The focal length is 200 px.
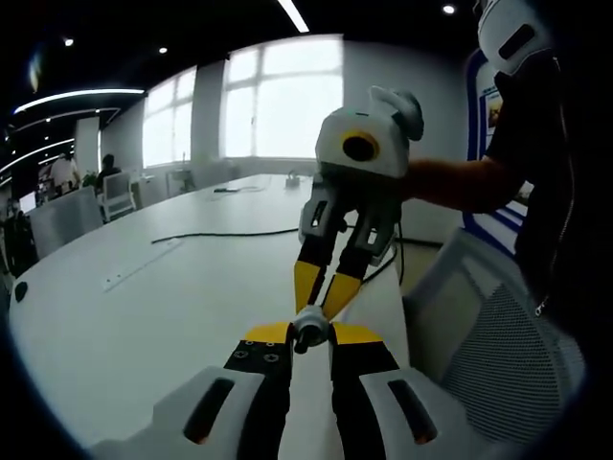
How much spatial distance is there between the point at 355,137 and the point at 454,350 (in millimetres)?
274

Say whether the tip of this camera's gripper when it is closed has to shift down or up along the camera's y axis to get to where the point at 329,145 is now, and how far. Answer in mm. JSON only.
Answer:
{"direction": "up", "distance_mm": 126}

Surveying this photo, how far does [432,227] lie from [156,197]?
4347mm

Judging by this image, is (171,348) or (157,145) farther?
(157,145)

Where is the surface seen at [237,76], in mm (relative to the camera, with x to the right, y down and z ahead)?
(-1050, -2241, 2139)

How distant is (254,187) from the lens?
4.489 feet

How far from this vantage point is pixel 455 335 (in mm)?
197

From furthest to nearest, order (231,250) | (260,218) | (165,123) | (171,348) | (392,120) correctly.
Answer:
(165,123), (260,218), (231,250), (171,348), (392,120)

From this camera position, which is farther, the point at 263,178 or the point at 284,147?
the point at 284,147

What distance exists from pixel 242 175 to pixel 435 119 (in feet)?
8.559

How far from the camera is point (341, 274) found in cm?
15.0

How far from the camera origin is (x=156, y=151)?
2.881 meters

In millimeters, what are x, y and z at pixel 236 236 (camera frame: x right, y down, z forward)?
(-219, 12, 573)

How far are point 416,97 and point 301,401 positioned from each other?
2645 millimetres

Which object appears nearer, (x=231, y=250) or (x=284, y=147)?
(x=231, y=250)

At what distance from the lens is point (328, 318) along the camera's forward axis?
141 millimetres

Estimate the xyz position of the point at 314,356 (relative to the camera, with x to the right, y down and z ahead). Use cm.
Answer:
(0.6, 16.3, 22.9)

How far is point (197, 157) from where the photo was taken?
8.679ft

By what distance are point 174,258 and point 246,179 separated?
56.14 inches

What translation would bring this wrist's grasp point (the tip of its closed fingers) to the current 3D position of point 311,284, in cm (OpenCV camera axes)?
(-0.2, -1.9, 3.6)

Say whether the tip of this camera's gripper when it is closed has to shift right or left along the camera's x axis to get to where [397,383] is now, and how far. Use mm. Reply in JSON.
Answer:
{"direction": "right", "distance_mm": 26}

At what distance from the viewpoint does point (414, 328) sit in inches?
11.30

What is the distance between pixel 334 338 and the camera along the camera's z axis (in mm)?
91

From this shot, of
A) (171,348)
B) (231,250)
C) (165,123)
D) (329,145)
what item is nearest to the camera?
(329,145)

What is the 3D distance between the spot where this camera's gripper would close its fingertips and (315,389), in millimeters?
141

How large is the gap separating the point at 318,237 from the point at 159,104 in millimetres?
4504

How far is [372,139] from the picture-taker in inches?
5.11
